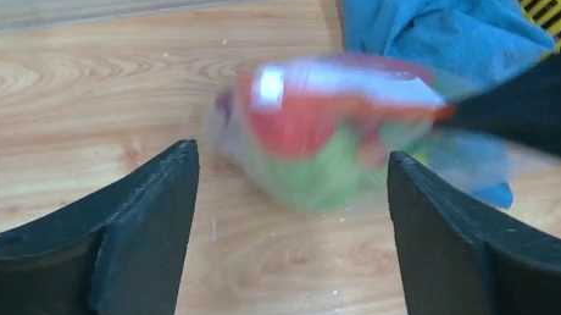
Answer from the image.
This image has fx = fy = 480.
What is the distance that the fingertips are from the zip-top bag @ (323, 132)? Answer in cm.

Around 13.9 cm to the zip-top bag @ (323, 132).

